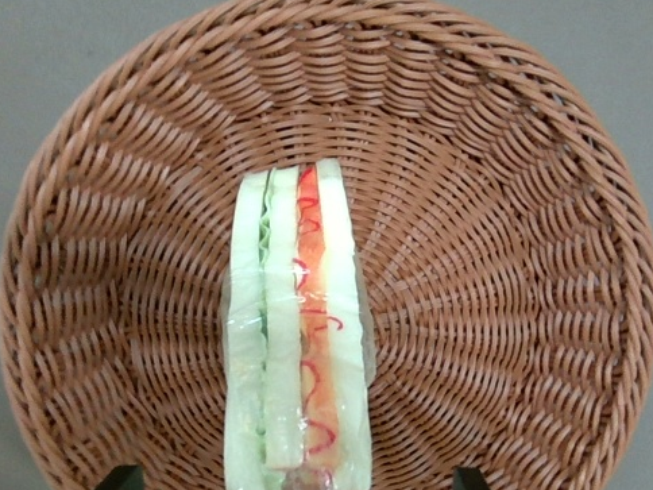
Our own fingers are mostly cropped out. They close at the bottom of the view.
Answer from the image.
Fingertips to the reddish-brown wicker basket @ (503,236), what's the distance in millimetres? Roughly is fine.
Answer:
166 mm
